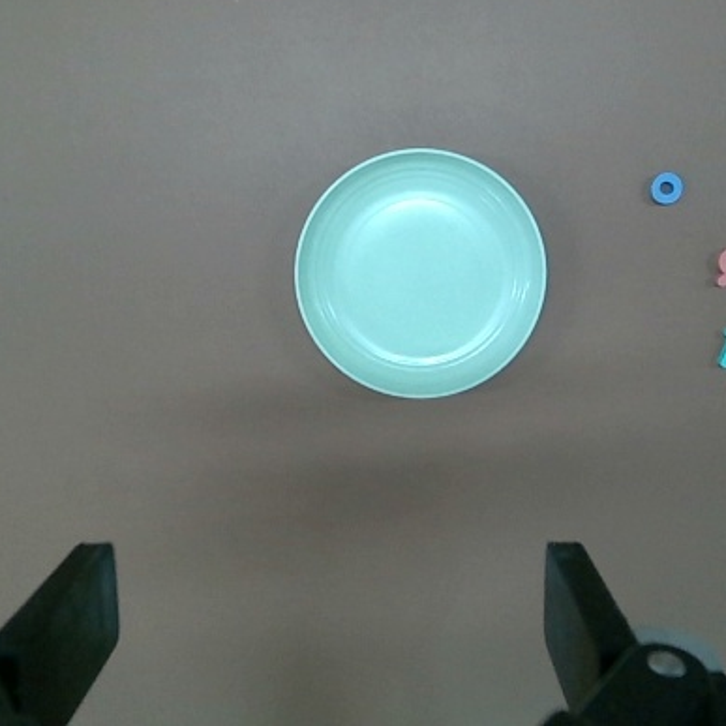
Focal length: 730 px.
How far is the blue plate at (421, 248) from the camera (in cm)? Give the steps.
Actual size: about 19.6 cm
Edge pixels: (420, 149), (420, 396)
Size in pixels = 396 - 149 = 247 px
Depth = focal length * actual size / size in pixels = 730 * 19.6 / 247 = 57.9 cm
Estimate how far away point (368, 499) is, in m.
0.618
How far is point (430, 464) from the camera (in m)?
0.613
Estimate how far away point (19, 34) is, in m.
0.583
